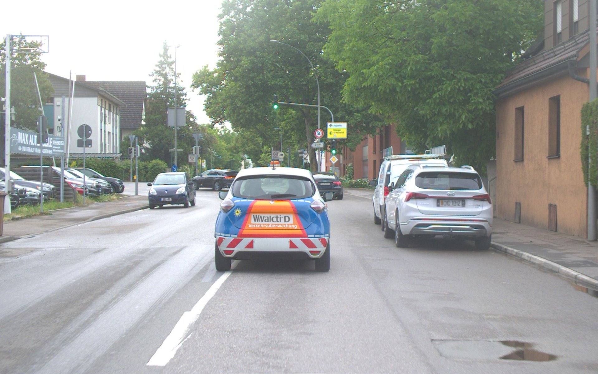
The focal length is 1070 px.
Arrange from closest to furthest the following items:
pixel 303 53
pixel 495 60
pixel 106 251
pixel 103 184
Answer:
pixel 106 251, pixel 495 60, pixel 103 184, pixel 303 53

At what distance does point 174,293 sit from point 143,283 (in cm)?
129

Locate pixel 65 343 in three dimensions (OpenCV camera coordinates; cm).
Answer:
(-210, 144, 967)

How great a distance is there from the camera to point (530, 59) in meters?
32.2

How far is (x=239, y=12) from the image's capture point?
74803 millimetres

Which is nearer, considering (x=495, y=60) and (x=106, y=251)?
(x=106, y=251)

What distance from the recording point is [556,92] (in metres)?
26.1

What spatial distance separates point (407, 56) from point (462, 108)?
2.27m

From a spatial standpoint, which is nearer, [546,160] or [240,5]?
[546,160]

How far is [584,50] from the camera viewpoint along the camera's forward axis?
23188 millimetres

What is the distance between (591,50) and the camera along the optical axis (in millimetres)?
22213

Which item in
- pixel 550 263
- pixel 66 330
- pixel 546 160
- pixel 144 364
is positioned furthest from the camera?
pixel 546 160

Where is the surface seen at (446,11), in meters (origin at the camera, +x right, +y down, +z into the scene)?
(4.21, -4.80, 30.03)

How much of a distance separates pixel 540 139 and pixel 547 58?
2.68 m

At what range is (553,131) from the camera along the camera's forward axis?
26.3 metres

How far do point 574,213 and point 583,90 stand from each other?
279cm

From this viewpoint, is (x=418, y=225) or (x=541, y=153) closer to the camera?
(x=418, y=225)

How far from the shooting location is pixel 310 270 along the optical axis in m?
15.6

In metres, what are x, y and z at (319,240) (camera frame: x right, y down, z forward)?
(0.31, 0.79, 14.95)

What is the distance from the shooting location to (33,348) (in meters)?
9.33

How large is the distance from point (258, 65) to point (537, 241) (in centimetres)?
5000

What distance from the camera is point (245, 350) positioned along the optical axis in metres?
8.98

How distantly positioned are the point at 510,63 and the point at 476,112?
6.24ft
